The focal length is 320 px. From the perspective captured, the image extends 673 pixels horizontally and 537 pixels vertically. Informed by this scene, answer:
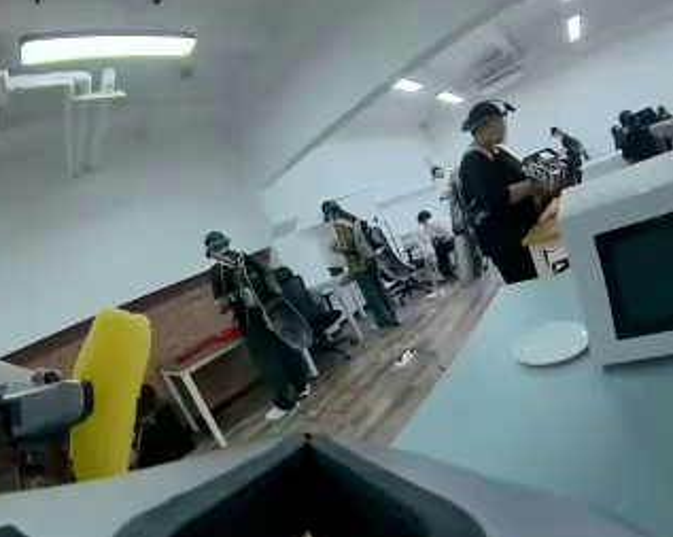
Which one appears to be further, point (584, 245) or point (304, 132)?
point (304, 132)

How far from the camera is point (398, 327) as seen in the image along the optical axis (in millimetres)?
3328

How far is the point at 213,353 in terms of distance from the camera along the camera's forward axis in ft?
7.693

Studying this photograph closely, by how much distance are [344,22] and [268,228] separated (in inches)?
90.64

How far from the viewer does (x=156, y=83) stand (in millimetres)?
2415

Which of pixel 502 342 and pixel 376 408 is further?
pixel 376 408

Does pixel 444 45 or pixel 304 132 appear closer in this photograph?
pixel 444 45

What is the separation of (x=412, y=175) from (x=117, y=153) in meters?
4.975

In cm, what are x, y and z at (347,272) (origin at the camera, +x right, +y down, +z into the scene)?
(12.2, 5.0, 362.5)

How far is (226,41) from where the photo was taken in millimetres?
2316

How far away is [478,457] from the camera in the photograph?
1.245 ft

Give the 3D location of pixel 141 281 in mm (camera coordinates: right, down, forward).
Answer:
(-1801, 117, 2657)

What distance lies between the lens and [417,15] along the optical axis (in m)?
1.938

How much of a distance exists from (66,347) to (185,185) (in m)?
1.938

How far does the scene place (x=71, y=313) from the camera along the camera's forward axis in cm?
219.4

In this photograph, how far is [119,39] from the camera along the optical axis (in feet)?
4.764

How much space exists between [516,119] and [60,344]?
7.702 m
